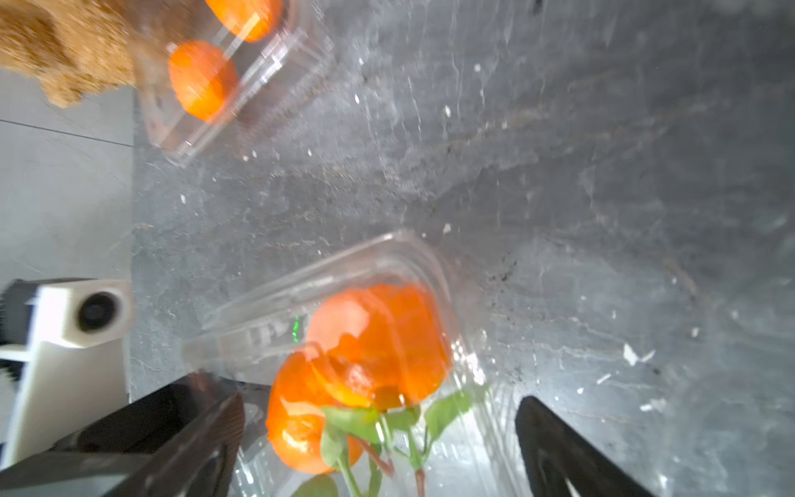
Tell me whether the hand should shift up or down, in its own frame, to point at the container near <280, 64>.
Move the gripper up.
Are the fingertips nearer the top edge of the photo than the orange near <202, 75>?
Nope.
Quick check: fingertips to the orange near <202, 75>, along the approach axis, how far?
The orange near <202, 75> is 7.7 inches ahead.
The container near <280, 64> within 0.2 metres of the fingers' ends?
Nope
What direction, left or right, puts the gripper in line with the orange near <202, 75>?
Should be left.
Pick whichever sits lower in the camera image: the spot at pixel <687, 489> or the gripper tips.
The spot at pixel <687, 489> is lower in the camera image.
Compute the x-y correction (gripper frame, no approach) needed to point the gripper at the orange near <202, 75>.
It's 5.8 inches to the left and 4.1 inches up in the gripper's frame.
